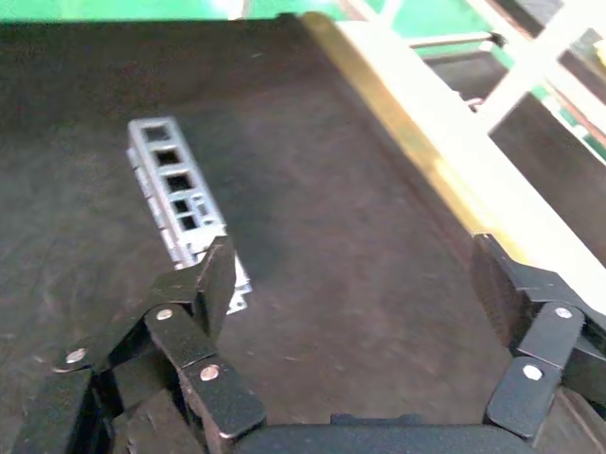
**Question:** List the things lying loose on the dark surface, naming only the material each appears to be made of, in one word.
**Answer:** Metal

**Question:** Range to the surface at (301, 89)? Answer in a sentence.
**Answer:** From the lens, the surface at (301, 89) is about 347 mm away.

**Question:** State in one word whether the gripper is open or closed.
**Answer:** Open

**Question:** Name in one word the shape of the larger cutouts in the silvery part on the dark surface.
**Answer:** Rectangular

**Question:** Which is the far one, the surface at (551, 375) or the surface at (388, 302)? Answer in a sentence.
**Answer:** Measured from the camera, the farther of the surface at (551, 375) and the surface at (388, 302) is the surface at (388, 302).

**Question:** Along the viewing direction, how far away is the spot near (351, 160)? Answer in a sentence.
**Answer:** From the viewpoint of this photo, the spot near (351, 160) is 324 mm away.

